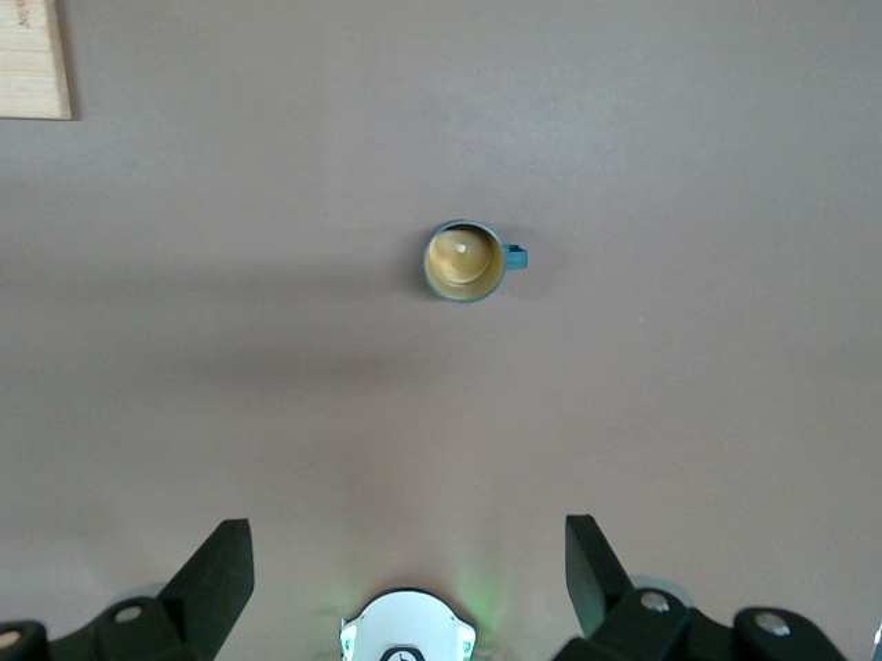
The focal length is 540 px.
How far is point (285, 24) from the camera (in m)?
0.550
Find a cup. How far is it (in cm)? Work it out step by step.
Position in the image: (466, 260)
Opposite edges: (447, 300), (492, 230)
Apparent size = sqrt((492 - 447)**2 + (300 - 230)**2) = 83 px
Physical size ~ 9.0 cm
Distance from the camera = focal length * physical size / apparent size = 540 * 9.0 / 83 = 58.6 cm
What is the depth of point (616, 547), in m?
0.720
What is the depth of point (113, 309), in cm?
62.9
